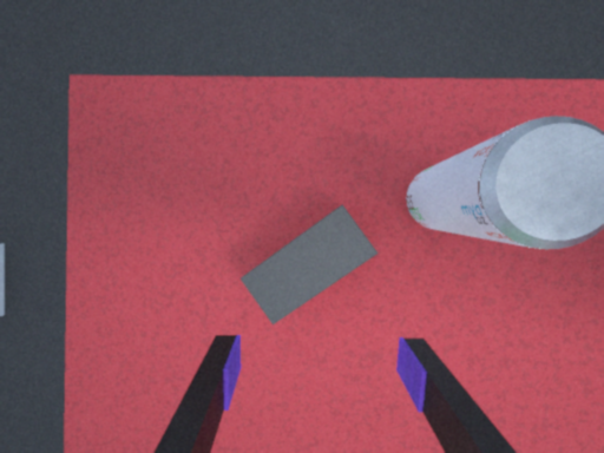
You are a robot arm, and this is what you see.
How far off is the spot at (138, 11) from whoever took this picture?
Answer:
101.8 centimetres.
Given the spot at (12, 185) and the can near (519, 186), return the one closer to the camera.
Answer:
The can near (519, 186).
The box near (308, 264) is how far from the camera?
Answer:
21.1 centimetres.
